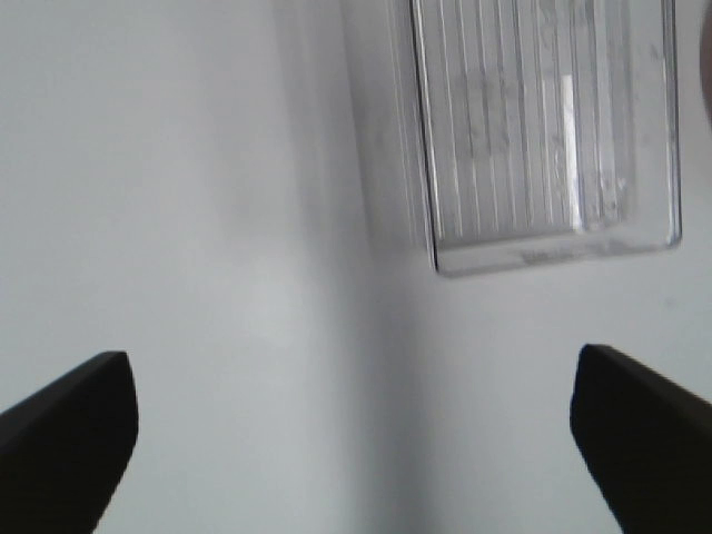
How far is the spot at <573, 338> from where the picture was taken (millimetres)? About 349 mm.
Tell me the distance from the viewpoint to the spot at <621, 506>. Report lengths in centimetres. About 10.5 cm.
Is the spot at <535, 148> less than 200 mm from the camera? No.
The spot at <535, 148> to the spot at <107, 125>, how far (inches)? About 9.7 in.
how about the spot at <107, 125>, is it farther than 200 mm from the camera Yes.
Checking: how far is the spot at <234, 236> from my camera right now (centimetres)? About 32.0 cm.
